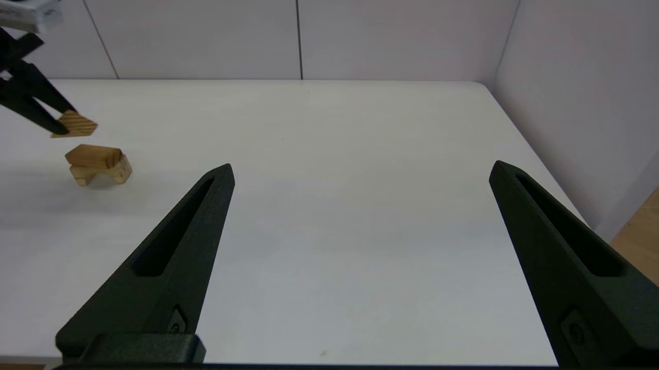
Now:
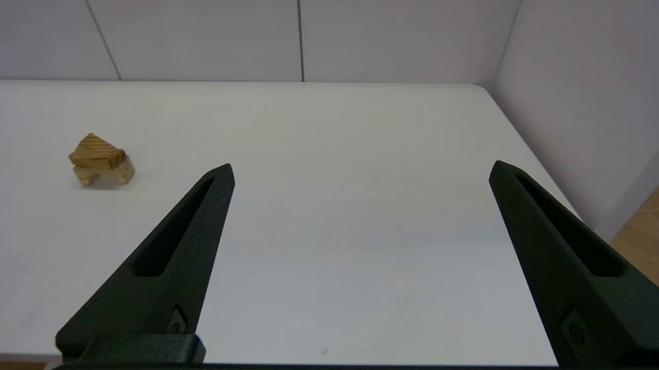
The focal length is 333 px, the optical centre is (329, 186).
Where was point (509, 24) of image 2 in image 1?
[509, 21]
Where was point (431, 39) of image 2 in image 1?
[430, 37]
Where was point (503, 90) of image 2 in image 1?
[503, 88]
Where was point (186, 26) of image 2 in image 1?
[183, 24]
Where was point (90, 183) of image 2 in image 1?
[87, 182]
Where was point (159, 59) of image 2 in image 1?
[157, 57]
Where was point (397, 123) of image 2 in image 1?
[396, 121]
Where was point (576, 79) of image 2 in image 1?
[577, 77]
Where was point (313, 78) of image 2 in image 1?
[311, 76]
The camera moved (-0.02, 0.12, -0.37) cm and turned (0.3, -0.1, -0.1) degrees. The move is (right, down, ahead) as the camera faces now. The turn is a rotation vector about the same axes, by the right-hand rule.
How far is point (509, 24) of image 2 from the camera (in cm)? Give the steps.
In image 1: (509, 21)
Lens distortion: small
Corrected for the turn = (509, 21) rotated by (-0.3, 0.1, 0.1) degrees = (510, 23)
Parallax in x = 510 - 509 = 1 px, too small to triangulate
Depth: about 61.0 cm
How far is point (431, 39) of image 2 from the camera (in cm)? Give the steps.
In image 1: (430, 37)
Lens distortion: small
Corrected for the turn = (430, 37) rotated by (-0.3, 0.1, 0.1) degrees = (431, 39)
Parallax in x = 431 - 431 = 0 px, too small to triangulate
Depth: about 62.8 cm
